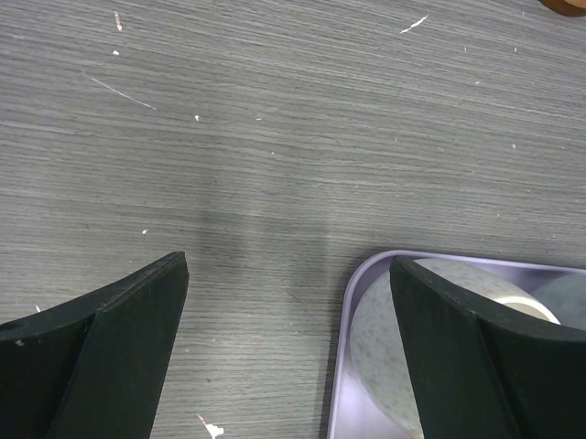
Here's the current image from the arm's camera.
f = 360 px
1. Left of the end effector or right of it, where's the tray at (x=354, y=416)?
The tray at (x=354, y=416)? right.
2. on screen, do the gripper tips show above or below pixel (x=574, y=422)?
In the 2D image, the gripper tips are above pixel (x=574, y=422).
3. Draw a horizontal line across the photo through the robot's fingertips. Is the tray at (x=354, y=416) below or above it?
The tray at (x=354, y=416) appears below the robot's fingertips in the photo.
